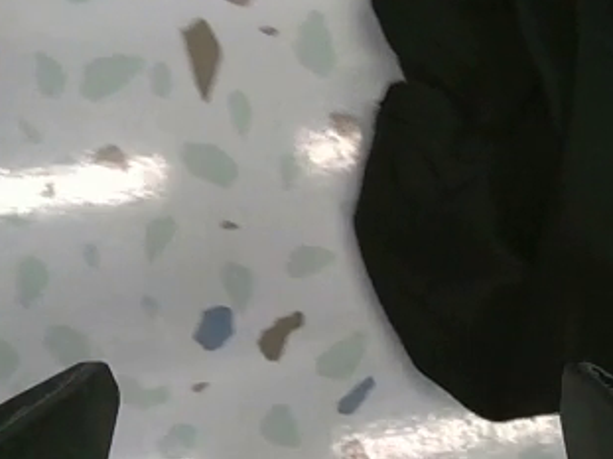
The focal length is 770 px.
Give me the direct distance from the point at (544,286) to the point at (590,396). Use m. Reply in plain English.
Roughly 0.116 m.
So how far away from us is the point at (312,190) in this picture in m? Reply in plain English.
It's 0.264 m away.
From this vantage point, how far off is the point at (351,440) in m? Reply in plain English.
It's about 0.264 m away.
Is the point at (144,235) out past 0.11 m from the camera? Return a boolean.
True
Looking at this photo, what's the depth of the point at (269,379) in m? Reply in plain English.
It's roughly 0.264 m from the lens.
